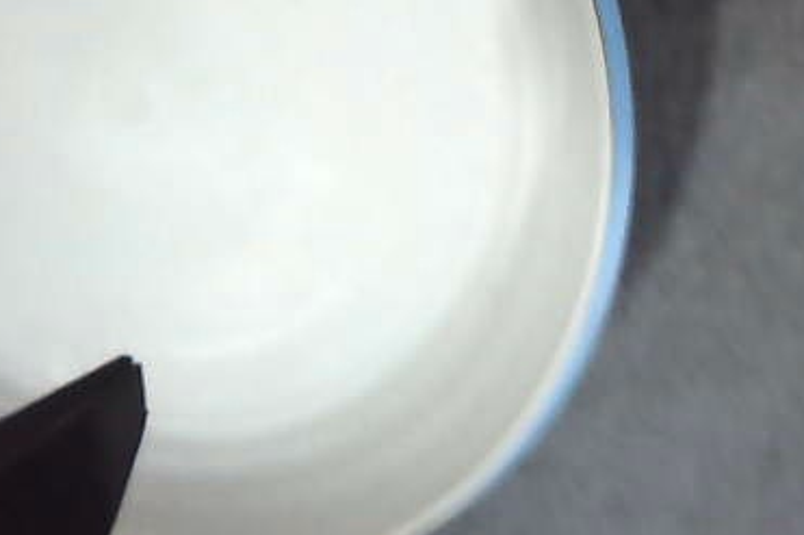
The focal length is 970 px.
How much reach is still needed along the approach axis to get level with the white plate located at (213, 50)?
9.2 cm
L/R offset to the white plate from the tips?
6.1 cm to the left
